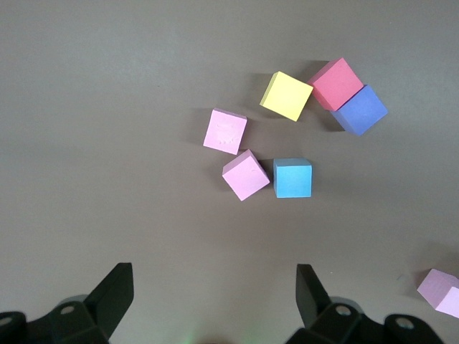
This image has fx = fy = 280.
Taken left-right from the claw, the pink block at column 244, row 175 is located 33 millimeters to the right.
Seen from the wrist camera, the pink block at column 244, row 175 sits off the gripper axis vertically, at 33 millimeters up.
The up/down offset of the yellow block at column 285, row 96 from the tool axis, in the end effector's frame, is 165 millimeters up.
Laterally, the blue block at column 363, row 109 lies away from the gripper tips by 228 millimeters to the right.
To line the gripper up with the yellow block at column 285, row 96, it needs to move 98 millimeters to the right.
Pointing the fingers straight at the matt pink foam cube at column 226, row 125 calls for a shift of 2 millimeters to the right and 118 millimeters up.
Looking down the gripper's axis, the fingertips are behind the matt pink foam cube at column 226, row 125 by 314 millimeters.
